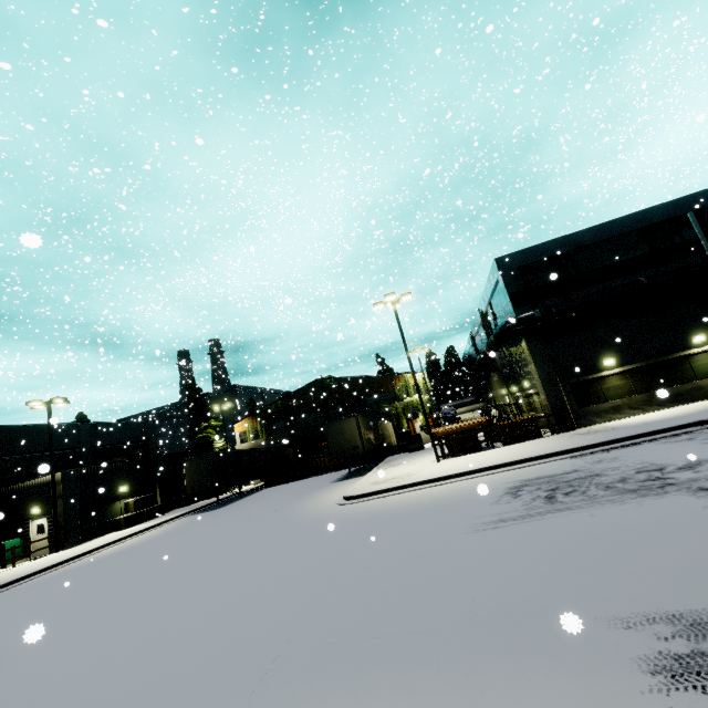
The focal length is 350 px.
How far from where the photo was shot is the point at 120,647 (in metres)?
7.02

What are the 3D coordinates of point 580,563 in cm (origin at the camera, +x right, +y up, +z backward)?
(369, -342, -578)

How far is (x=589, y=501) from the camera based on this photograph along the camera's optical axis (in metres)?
8.52

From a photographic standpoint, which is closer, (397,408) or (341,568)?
(341,568)

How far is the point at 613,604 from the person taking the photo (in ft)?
15.0

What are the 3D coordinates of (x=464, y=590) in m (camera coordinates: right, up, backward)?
(1.83, -3.92, -5.87)

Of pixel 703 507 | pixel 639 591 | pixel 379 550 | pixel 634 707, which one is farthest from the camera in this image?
pixel 379 550

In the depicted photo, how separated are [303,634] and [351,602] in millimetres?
1049

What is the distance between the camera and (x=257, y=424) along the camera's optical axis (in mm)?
43531

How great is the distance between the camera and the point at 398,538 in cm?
937

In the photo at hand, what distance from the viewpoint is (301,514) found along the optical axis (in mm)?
16000

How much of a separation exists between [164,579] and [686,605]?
12814 millimetres

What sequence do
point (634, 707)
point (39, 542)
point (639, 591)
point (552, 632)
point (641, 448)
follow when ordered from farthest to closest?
point (39, 542) > point (641, 448) > point (639, 591) > point (552, 632) > point (634, 707)

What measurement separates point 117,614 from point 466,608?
8950 millimetres

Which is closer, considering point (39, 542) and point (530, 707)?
point (530, 707)

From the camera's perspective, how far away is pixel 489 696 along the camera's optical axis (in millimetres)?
3633

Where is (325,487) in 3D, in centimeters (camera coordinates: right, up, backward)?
(-187, -883, -2344)

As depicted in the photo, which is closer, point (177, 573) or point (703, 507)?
point (703, 507)

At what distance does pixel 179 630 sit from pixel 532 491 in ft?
31.4

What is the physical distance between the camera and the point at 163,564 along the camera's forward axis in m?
13.2

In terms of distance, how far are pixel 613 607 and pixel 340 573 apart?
17.3 ft

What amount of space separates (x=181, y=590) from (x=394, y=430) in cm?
3086

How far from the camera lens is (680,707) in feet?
9.90
